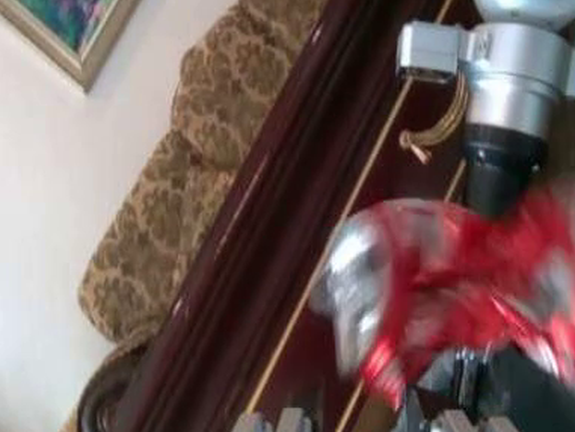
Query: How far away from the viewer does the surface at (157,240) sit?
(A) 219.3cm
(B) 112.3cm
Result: A
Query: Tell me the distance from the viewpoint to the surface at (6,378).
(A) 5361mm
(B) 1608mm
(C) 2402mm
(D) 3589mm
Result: C
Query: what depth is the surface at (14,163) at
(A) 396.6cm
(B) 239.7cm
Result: B
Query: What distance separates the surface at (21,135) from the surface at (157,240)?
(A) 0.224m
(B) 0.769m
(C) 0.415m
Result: B
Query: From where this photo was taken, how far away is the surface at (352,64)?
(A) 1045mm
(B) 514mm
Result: B
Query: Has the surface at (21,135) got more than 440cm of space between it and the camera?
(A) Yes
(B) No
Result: B
